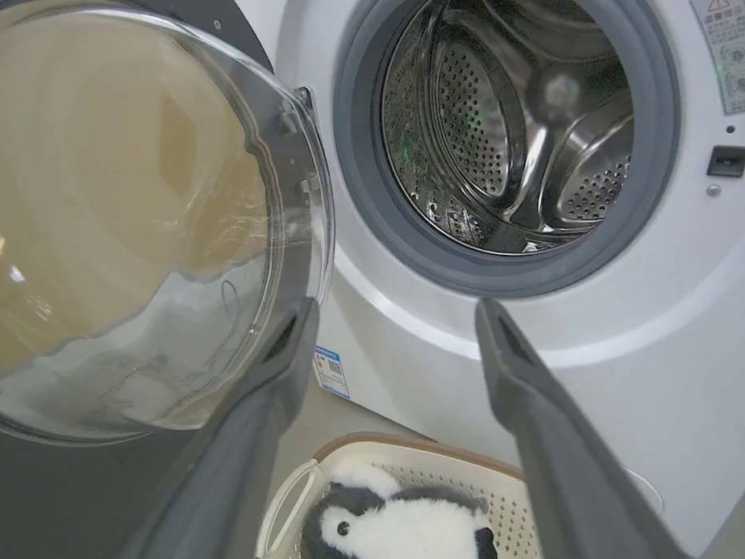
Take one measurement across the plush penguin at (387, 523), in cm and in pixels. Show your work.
Real span ≈ 20.8 cm
Edges: (304, 523), (489, 523)
Apparent span = 489 - 304 = 185 px
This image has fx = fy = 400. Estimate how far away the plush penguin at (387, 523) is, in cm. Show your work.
Depth = focal length × real span / apparent span = 400 × 20.8 / 185 = 45.0 cm
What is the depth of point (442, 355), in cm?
51.3
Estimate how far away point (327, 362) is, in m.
0.687
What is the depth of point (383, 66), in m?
0.418
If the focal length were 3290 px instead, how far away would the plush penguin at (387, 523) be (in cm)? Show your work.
Depth = focal length × real span / apparent span = 3290 × 20.8 / 185 = 369.9 cm
